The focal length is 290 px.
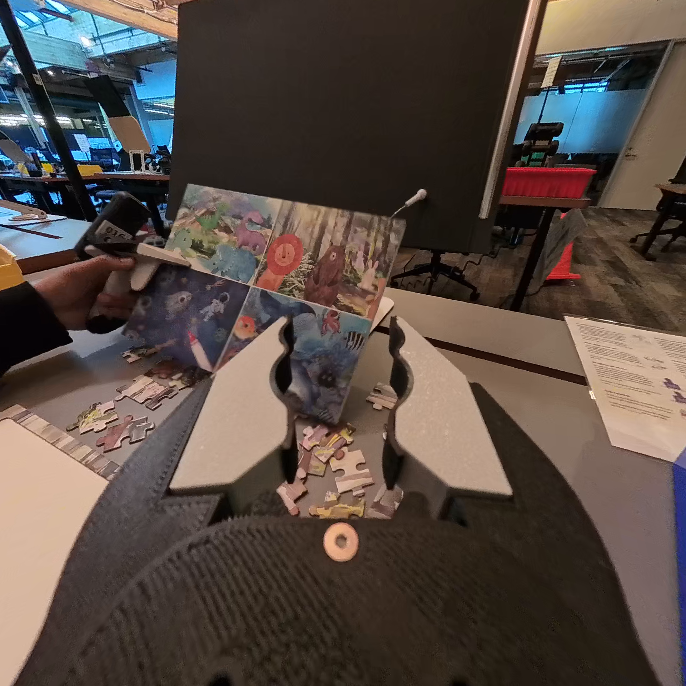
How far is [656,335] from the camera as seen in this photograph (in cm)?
43.4

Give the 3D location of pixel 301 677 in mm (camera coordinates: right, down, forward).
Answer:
(-5, 43, 37)

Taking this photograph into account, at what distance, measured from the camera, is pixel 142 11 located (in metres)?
4.779

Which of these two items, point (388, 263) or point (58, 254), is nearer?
point (388, 263)

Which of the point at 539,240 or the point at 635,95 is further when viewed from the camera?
the point at 635,95

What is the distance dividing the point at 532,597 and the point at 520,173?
1668 millimetres

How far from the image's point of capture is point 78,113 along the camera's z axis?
4.740 meters

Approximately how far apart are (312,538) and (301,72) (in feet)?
1.513

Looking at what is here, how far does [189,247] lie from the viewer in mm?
372

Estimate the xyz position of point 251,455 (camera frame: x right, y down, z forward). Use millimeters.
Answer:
(-22, 27, 68)

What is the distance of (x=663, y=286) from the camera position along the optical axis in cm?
242.4

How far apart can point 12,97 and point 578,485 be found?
7.503 metres

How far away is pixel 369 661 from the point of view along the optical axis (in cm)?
3.8

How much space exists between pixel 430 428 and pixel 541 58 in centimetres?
679.9

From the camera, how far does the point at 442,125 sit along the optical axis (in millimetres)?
299

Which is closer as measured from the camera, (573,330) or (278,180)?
(278,180)

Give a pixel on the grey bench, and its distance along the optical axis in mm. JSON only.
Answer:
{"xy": [529, 407], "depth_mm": 314}

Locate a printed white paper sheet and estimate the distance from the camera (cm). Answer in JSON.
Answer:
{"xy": [630, 386], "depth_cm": 34.0}

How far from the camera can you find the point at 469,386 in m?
0.090

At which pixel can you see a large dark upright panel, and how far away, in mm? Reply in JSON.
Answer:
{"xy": [333, 105], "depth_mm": 333}
